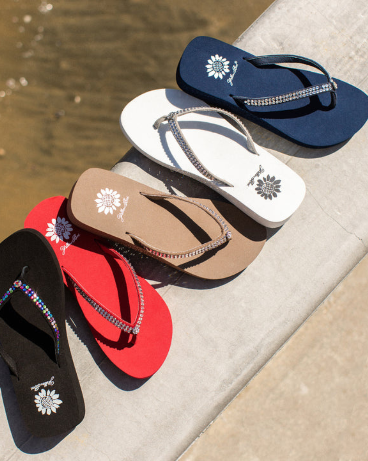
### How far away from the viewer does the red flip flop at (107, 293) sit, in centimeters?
approx. 71.7cm

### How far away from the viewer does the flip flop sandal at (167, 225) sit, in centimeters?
approx. 72.8cm

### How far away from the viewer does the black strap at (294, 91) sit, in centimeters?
approx. 75.4cm

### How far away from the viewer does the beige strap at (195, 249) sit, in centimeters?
approx. 69.1cm

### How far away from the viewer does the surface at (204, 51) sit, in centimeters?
approx. 76.3cm

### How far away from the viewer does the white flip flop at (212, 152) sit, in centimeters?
approx. 74.5cm

